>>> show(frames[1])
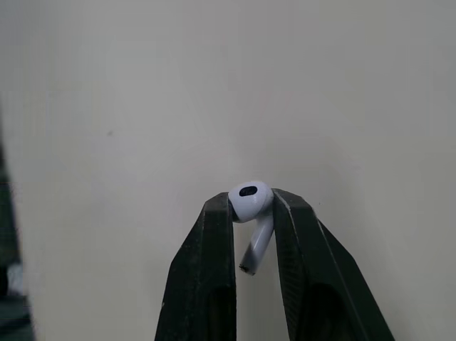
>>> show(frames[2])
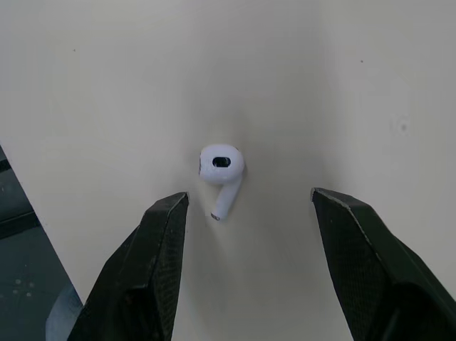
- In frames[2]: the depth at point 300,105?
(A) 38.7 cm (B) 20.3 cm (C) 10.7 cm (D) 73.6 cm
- C
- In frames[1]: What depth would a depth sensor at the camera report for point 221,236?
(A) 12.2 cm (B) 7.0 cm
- B
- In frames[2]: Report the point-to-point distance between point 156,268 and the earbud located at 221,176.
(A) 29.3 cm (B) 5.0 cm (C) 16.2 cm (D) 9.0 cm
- B
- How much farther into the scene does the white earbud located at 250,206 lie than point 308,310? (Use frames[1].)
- 2.7 cm
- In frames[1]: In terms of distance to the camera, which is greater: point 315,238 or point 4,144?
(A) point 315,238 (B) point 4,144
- B
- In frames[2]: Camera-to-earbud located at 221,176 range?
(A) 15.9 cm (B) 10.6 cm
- B
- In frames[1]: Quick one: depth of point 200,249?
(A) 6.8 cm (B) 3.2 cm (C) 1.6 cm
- A
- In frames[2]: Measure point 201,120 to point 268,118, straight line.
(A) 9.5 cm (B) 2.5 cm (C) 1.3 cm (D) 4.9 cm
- B
